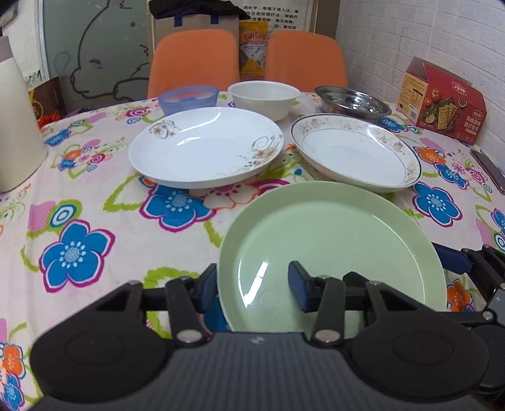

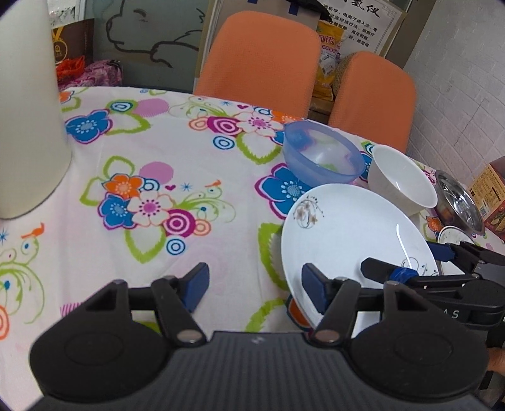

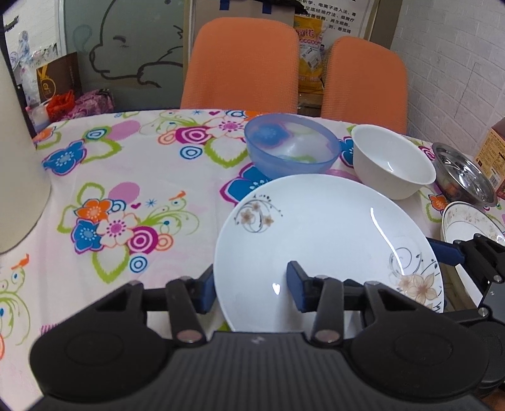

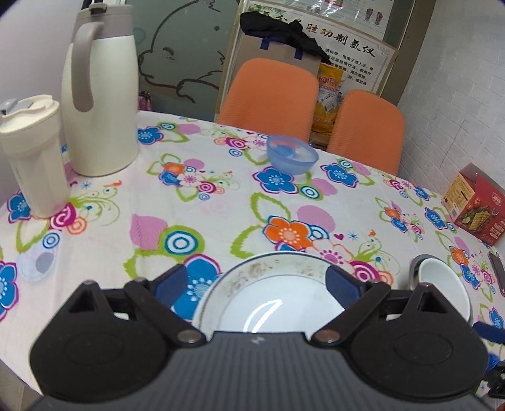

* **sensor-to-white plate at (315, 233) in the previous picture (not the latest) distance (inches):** 7
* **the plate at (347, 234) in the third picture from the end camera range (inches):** 9
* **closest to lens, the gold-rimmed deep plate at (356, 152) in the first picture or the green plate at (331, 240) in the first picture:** green plate
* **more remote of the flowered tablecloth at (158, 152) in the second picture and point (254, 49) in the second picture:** point (254, 49) in the second picture
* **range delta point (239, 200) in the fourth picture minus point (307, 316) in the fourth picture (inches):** 5
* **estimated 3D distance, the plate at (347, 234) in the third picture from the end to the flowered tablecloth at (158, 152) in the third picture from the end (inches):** 9
